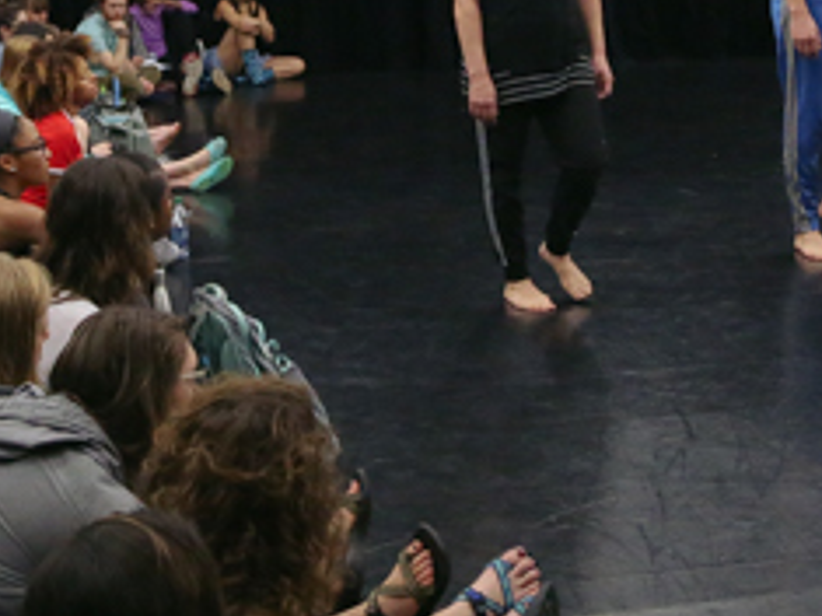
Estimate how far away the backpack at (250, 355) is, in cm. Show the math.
Edges: (190, 298), (330, 423)
Physical span ≈ 32.7 cm
Apparent span = √((330 − 190)² + (423 − 298)²) = 188 px
Focal length ≈ 2090 px
Distance from the camera = focal length × physical span / apparent span = 2090 × 32.7 / 188 = 363.5 cm
